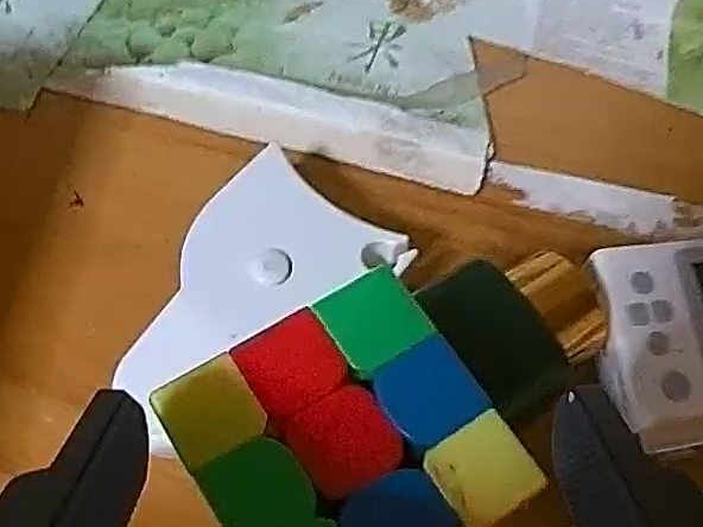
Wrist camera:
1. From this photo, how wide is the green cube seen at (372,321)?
1.8 cm.
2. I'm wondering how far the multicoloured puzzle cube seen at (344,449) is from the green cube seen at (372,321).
2.6 cm.
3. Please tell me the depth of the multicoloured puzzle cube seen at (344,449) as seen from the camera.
12.8 cm.
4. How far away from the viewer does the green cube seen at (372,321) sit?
14.2 cm.
